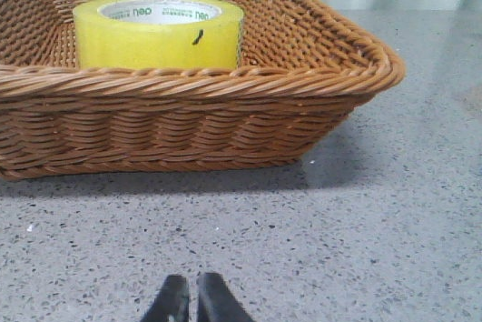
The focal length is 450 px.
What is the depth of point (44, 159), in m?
0.22
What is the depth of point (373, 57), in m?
0.23
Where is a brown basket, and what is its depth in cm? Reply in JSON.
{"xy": [166, 123], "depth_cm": 21.0}
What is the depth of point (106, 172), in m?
0.24
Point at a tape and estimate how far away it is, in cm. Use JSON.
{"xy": [130, 34], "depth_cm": 25.9}
